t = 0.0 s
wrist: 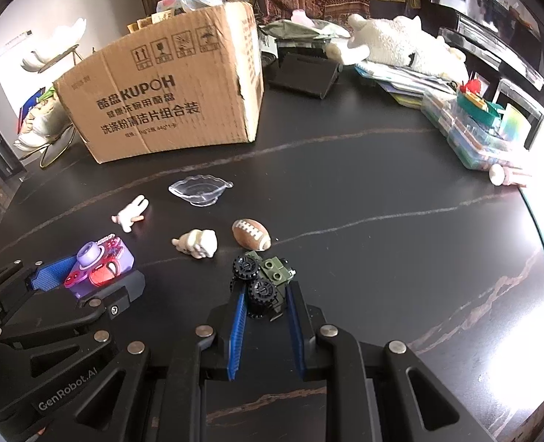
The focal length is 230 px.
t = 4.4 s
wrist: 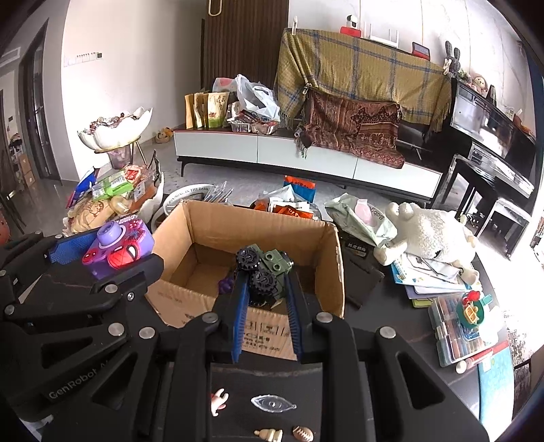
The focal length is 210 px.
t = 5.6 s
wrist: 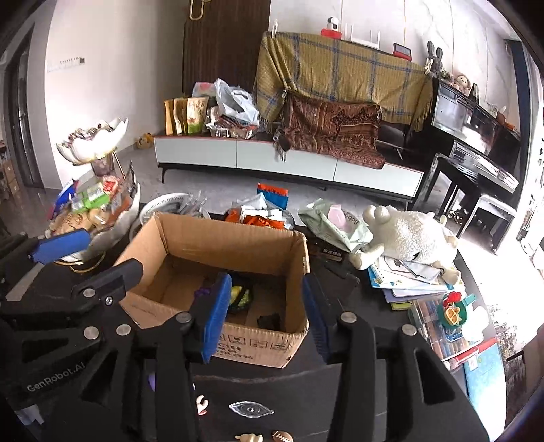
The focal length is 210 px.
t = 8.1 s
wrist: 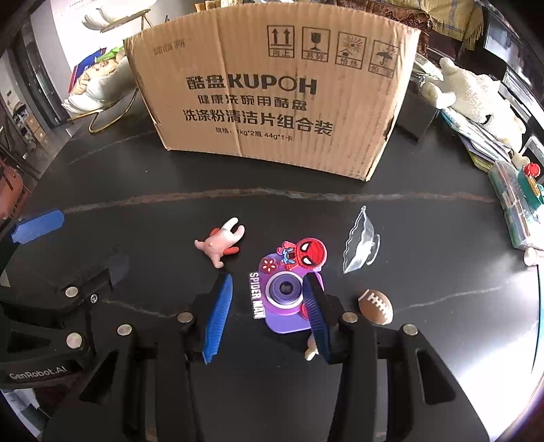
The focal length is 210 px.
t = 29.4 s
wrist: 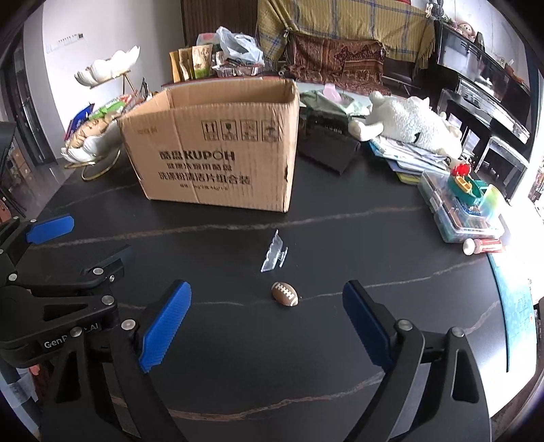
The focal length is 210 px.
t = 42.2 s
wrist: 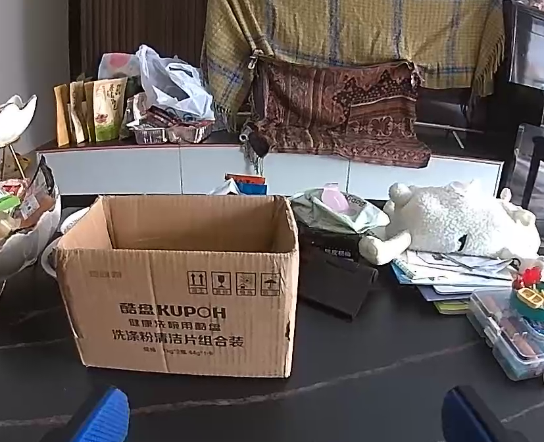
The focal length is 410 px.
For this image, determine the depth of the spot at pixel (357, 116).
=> ~166.6 centimeters.
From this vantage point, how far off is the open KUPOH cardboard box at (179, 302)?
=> ~36.2 centimeters.
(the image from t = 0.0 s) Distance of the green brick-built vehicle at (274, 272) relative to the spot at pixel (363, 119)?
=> ~24.0 centimeters.
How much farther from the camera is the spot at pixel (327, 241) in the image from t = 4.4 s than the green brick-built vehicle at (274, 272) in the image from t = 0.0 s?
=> 15.8 centimeters.
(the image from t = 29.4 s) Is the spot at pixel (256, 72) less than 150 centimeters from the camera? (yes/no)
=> Yes.
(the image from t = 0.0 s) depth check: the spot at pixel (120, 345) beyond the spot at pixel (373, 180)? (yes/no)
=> No.
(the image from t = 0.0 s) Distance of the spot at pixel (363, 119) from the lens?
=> ~25.5 centimeters.
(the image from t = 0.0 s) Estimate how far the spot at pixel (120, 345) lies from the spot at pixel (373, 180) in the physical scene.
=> ~26.3 centimeters.
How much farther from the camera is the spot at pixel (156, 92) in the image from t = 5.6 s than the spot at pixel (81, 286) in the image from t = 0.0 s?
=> 230.0 centimeters.
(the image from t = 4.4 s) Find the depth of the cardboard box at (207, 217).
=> ~31.0 centimeters.
